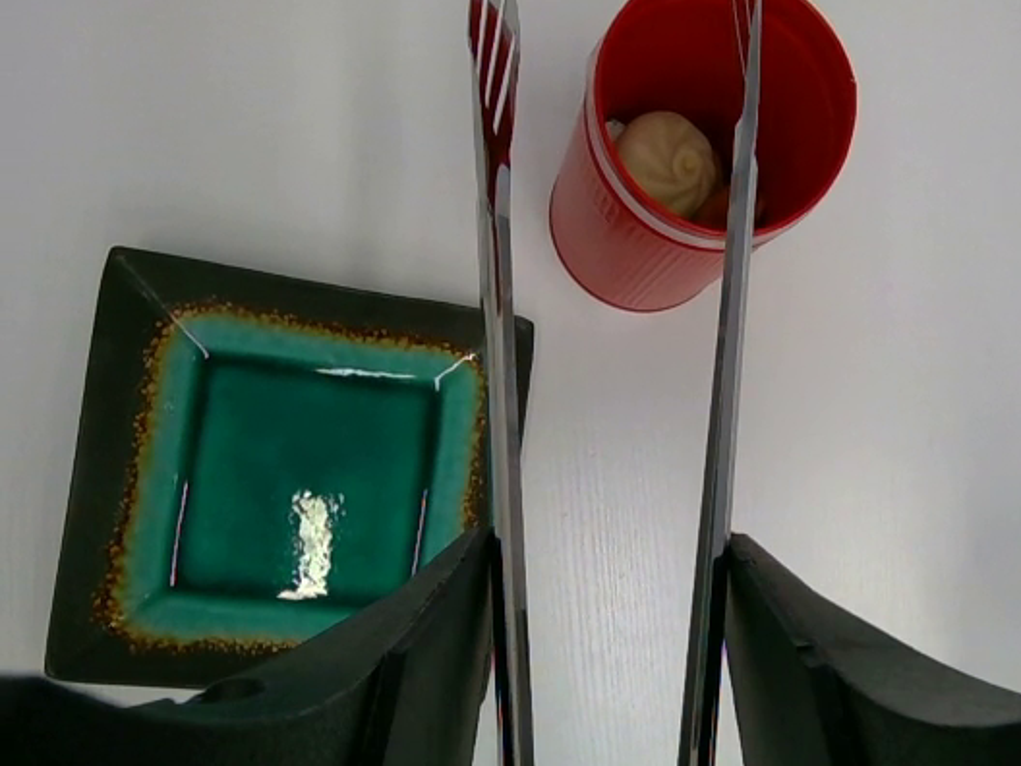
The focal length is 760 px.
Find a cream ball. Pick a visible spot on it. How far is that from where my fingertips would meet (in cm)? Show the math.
Where the fingertips would meet: at (612, 550), depth ≈ 14.9 cm
Cream ball: at (666, 163), depth ≈ 37.0 cm
Ahead = object depth − fingertip depth = 37.0 − 14.9 = 22.1 cm
Right of the fingertips ≈ 2.4 cm
Down from the fingertips ≈ -16.1 cm
Total distance = √(ahead² + right² + down²) = √(22.1² + 2.4² + (-16.1)²) = 27.4 cm
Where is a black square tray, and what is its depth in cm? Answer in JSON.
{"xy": [118, 370], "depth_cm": 35.6}
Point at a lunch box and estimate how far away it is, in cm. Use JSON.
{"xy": [598, 235], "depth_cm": 34.2}
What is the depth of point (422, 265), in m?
0.406
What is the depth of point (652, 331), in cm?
43.3
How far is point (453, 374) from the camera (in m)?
0.397
